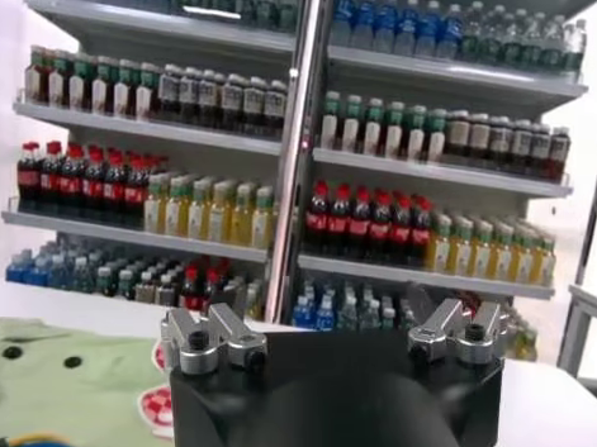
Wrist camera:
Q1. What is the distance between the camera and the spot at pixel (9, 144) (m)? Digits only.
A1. 2.23

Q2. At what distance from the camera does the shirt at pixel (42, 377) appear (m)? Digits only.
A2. 0.41

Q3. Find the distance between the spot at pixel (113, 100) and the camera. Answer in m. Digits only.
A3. 1.46

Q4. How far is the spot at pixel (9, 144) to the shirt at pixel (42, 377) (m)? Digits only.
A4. 2.25

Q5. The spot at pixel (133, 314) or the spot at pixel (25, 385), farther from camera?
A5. spot at pixel (133, 314)

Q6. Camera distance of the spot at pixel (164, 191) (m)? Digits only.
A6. 1.46

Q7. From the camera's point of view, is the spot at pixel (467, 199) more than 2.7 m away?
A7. no

